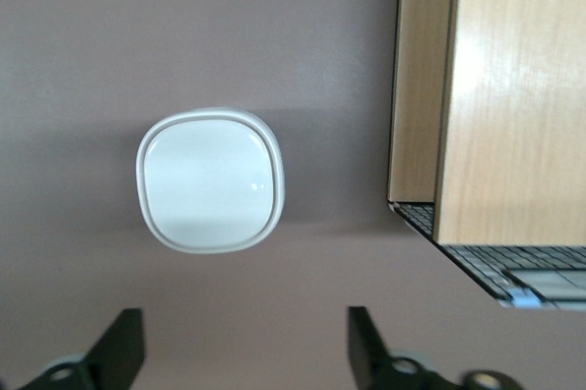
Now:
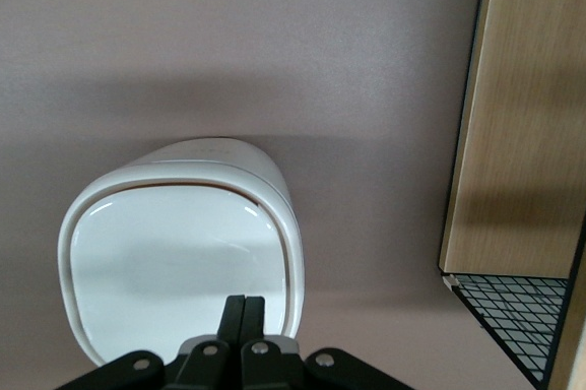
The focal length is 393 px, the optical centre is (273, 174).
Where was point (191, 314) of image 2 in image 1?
[217, 200]
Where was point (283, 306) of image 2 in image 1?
[272, 194]
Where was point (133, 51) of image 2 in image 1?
[168, 55]
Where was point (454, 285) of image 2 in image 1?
[396, 207]
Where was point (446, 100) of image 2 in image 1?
[382, 79]
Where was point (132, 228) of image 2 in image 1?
[182, 147]
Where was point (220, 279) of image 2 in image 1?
[234, 177]
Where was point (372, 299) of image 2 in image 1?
[341, 226]
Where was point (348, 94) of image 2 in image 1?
[315, 79]
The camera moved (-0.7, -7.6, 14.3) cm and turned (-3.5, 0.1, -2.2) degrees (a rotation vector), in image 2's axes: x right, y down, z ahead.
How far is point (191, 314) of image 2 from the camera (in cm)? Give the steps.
Match in image 1: (217, 200)
Lens distortion: small
Corrected for the turn = (217, 200) rotated by (3.5, -0.1, 2.2) degrees = (216, 174)
Parallax in y = 174 − 314 = -140 px
Pixels from centre = 174 − 174 = 0 px
Depth = (focal length × move down − pixels from centre × move ahead) / parallax = (393 × (-7.6) − 0 × 14.3) / (-140) = (-2986.8 − 0) / (-140) = -2986.8 / (-140) = 21.3 cm
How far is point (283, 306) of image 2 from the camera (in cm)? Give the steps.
Match in image 1: (272, 194)
Lens distortion: small
Corrected for the turn = (272, 194) rotated by (3.5, -0.1, 2.2) degrees = (271, 170)
Parallax in y = 170 − 306 = -136 px
Pixels from centre = 170 − 174 = -4 px
Depth = (focal length × move down − pixels from centre × move ahead) / parallax = (393 × (-7.6) − (-4) × 14.3) / (-136) = (-2986.8 − (-57.2)) / (-136) = -2929.6 / (-136) = 21.5 cm
